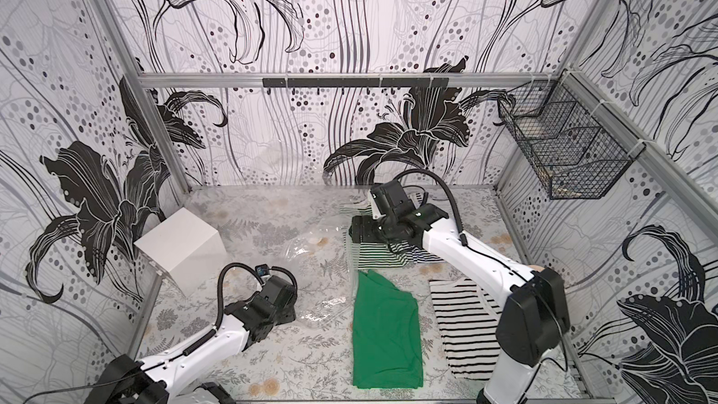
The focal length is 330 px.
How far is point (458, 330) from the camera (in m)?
0.889
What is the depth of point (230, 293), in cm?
97.6
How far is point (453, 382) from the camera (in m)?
0.809
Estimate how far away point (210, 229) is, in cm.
93.3
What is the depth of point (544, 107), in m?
0.989
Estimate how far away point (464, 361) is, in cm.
83.0
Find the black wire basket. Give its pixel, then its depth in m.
(571, 136), 0.918 m
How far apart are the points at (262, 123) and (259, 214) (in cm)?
31.0
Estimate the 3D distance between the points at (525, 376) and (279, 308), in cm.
45.5
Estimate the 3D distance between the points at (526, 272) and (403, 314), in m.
0.449
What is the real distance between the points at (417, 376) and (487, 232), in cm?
55.7
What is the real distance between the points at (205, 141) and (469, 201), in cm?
94.9
